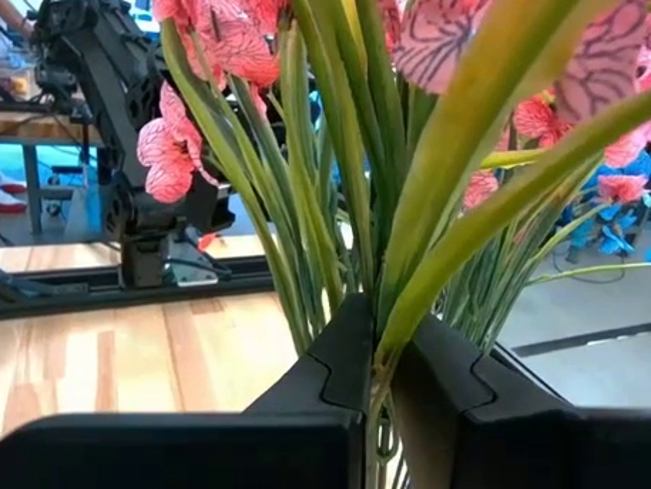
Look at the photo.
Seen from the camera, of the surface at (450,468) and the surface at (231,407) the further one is the surface at (231,407).
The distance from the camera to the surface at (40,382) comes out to 44 cm.
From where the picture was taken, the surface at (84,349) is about 49 cm away.
